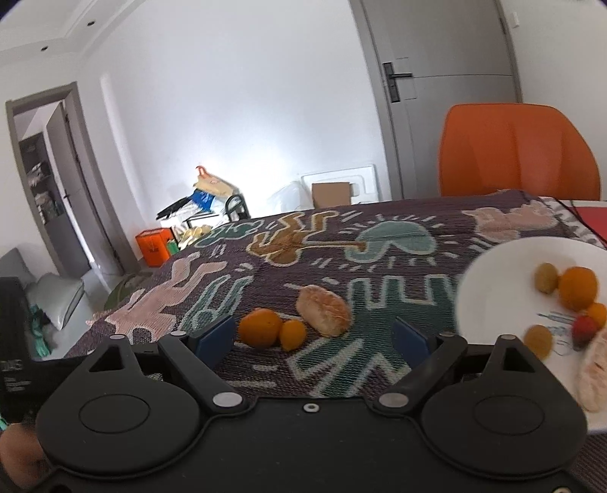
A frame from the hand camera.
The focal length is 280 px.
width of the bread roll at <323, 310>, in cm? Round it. Around 4 centimetres, I'd say.
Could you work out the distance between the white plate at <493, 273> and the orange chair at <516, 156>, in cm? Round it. Around 57 centimetres.
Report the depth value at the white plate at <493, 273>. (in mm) Roughly 208 millimetres.
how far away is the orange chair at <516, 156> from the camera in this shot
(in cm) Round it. 56 centimetres.
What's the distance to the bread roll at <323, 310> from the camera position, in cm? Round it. The camera is 25 centimetres from the bread roll at <323, 310>.
